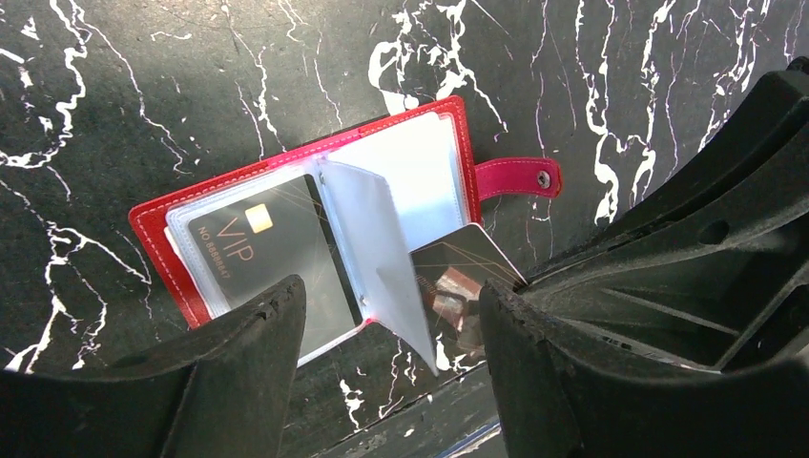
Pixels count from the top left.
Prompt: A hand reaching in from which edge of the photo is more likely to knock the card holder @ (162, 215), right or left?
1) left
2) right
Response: 1

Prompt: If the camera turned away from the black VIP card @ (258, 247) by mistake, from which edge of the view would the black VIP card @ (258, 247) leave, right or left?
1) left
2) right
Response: 1

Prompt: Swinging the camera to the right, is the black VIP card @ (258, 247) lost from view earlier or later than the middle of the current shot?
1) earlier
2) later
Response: 1

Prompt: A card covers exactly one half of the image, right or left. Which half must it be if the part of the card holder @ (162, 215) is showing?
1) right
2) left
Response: 1

